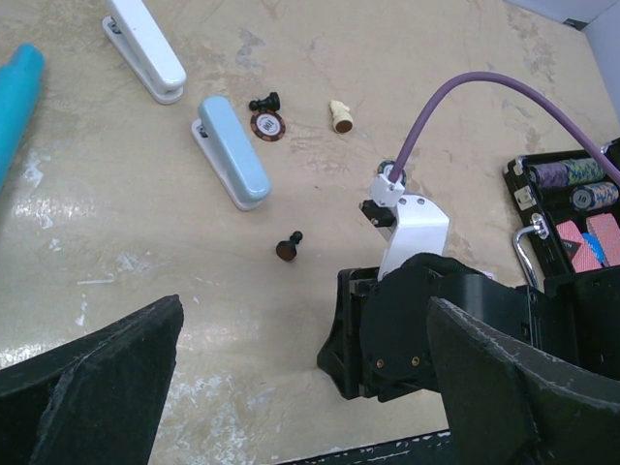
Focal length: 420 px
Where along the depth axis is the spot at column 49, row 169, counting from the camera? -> Approximately 362 mm
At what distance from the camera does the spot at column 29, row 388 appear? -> Approximately 72 mm
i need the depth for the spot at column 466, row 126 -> Approximately 601 mm
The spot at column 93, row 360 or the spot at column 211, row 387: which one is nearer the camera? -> The spot at column 93, row 360
